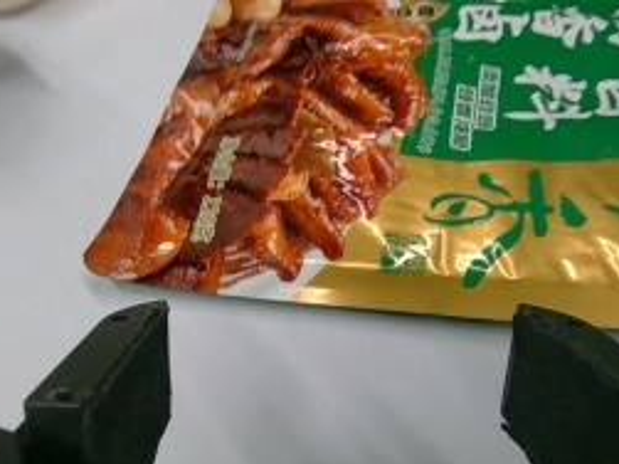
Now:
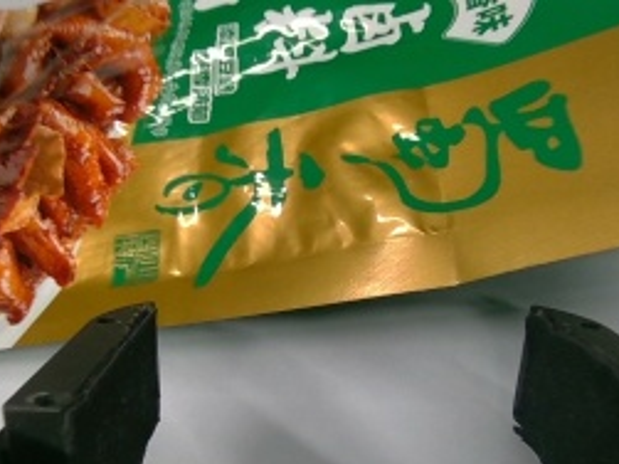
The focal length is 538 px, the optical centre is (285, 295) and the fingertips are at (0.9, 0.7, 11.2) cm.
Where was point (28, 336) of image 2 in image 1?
[302, 295]
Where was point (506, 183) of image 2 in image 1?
out of view
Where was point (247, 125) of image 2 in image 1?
[508, 161]
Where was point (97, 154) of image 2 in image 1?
[367, 154]
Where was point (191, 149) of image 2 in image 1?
[455, 170]
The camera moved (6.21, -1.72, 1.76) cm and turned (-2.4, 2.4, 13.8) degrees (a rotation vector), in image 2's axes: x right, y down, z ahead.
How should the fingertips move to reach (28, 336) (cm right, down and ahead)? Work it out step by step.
In image 1: (302, 295)
Lens distortion: small
With the camera's turn undone = (302, 295) rotated by (2.4, -2.4, -13.8) degrees = (276, 271)
Shift in x = 276 - 28 = 248 px
Pixels from centre = 276 - 285 = -9 px
Depth = (focal length · move right - pixels from centre · move ahead) / shift = (538 · 6.21 - (-9) · 1.76) / 248 = (3340.98 - (-15.84)) / 248 = 3356.82 / 248 = 13.5 cm
Right of the camera = (x - centre x) · depth / focal length = (28 - 285) · 13.5 / 538 = -6.4 cm
Down from the camera = (y - centre y) · depth / focal length = (336 - 295) · 13.5 / 538 = 1.0 cm
From the fingertips = (right, down, depth) - fingertips = (-6.4, 1.0, 13.5) - (0.9, 0.7, 11.2) = (-7.3, 0.3, 2.3) cm
Would the fingertips close on that exact spot? no
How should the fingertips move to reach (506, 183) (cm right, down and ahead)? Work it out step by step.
In image 1: out of view, so can't triangulate
Depth by eye ≈ 12.6 cm
Right of the camera = (x - centre x) · depth / focal length = (506 - 285) · 12.6 / 538 = 5.2 cm
Down from the camera = (y - centre y) · depth / focal length = (183 - 295) · 12.6 / 538 = -2.6 cm
From the fingertips = (right, down, depth) - fingertips = (5.2, -2.6, 12.6) - (0.9, 0.7, 11.2) = (4.3, -3.3, 1.4) cm
Would the fingertips close on that exact spot? no
